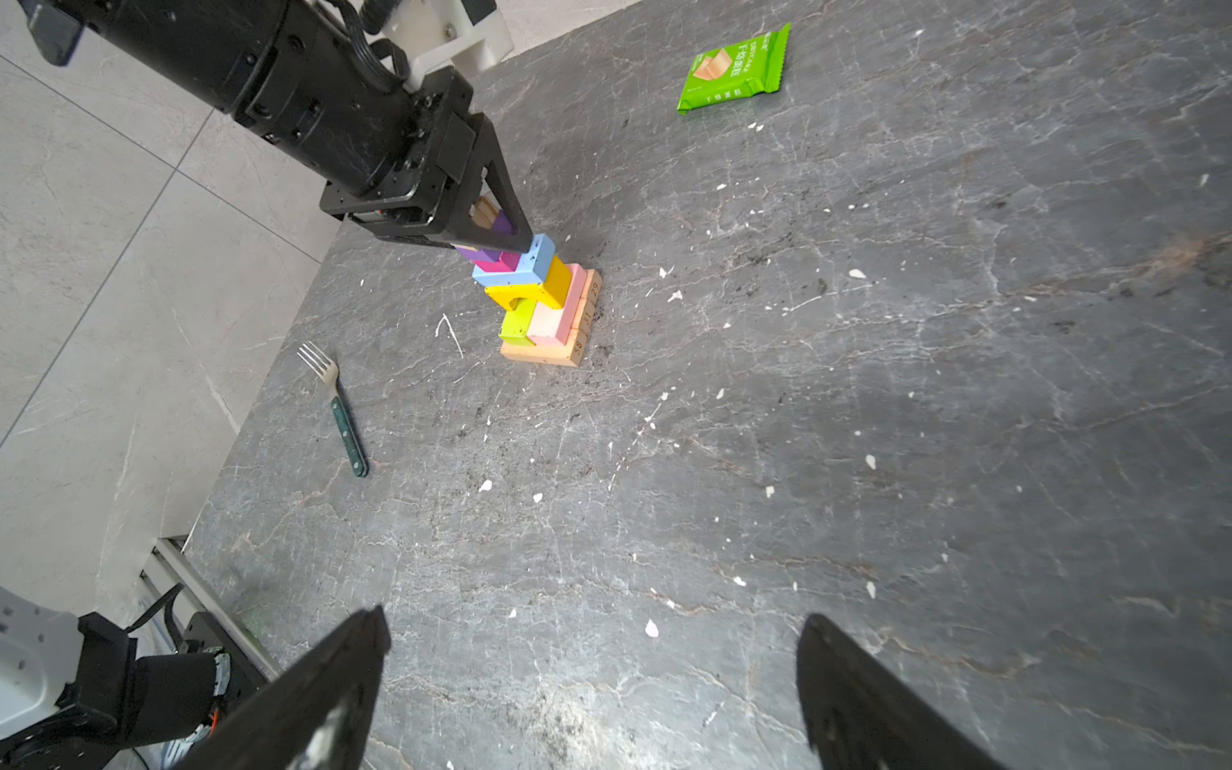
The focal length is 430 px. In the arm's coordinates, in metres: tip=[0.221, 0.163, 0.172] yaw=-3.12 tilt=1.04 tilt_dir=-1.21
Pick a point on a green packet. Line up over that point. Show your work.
Green packet: at (738, 70)
Spot straight below the gripper: (739, 626)
Error right in the picture ≈ 0.063 m
Error up in the picture ≈ 0.365 m
Picture right, in the arm's axes = (cos(yaw), sin(yaw)) = (cos(-3.12), sin(-3.12)) = (-1.000, -0.022)
Picture up, in the arm's axes = (-sin(yaw), cos(yaw)) = (0.022, -1.000)
Move = error right × picture right + error up × picture up = 0.063 × (-1.000, -0.022) + 0.365 × (0.022, -1.000) = (-0.055, -0.366) m
Goal = tip + move = (0.221, 0.163) + (-0.055, -0.366) = (0.166, -0.203) m
Length of the move = √((-0.055)² + (-0.366)²) = 0.370 m
Already lined up (within 0.02 m)? 0.370 ≥ 0.02, so no
